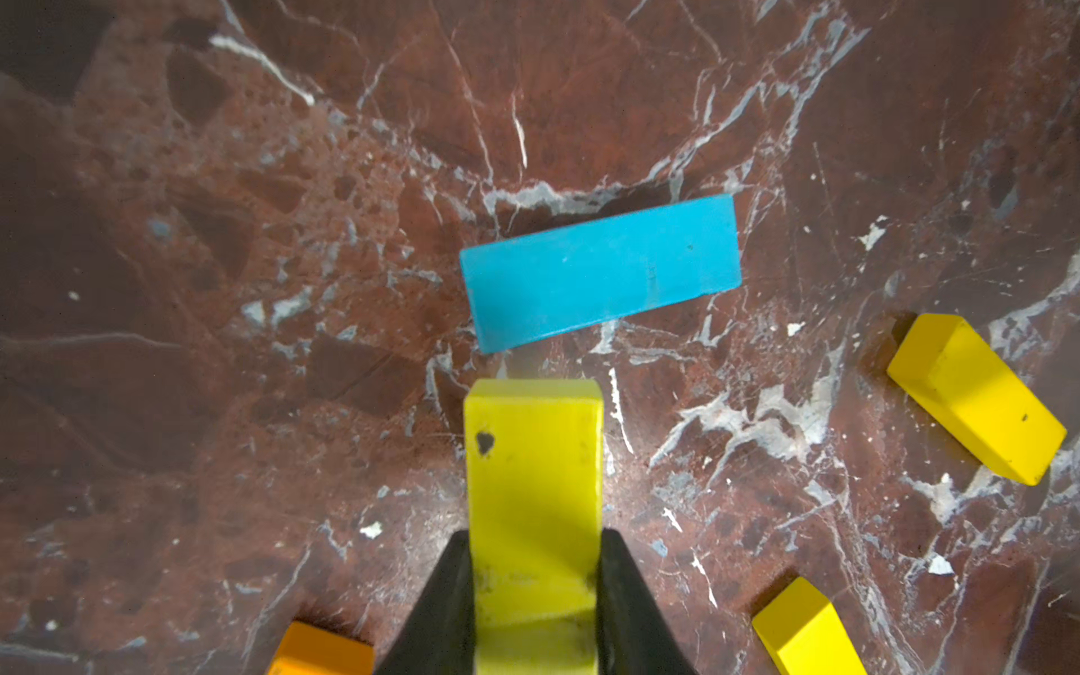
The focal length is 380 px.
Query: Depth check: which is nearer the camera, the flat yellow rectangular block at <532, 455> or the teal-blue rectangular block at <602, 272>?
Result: The flat yellow rectangular block is closest.
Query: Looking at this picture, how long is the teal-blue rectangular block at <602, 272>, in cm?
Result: It measures roughly 9.0 cm.
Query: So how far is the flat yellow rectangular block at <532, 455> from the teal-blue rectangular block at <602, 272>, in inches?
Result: Around 2.4 in, point to point.
